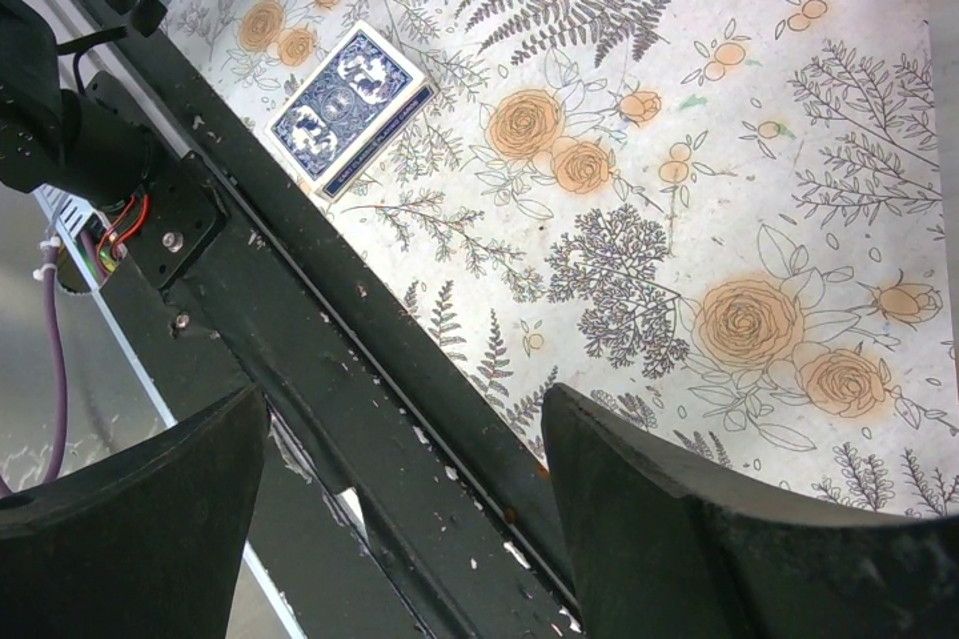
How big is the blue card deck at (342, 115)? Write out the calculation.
True size: about 8.7 cm
Edge pixels: (295, 167), (400, 53)
Size in the image = sqrt((400 - 295)^2 + (167 - 53)^2) = 155 px
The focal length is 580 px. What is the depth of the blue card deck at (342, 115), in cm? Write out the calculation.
Distance = focal length * true size / size in the image = 580 * 8.7 / 155 = 32.6 cm
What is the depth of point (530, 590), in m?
0.262
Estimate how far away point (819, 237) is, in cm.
23.9
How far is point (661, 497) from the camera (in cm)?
8.0
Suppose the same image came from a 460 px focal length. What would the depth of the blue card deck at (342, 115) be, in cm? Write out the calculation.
Distance = focal length * true size / size in the image = 460 * 8.7 / 155 = 25.8 cm
